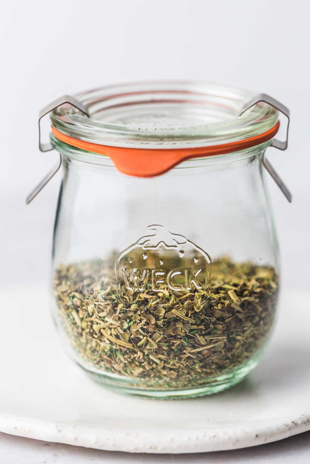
Input: How wide is the glass jar located at (164, 237) where the fingers would close on it? Write numbers in words.
Output: seven centimetres
Input: Which is greater in size, the glass jar located at (164, 237) or the jar neck?
Output: the glass jar
Input: depth of the orange rubber gasket
Write numbers in words.
Output: twenty-eight centimetres
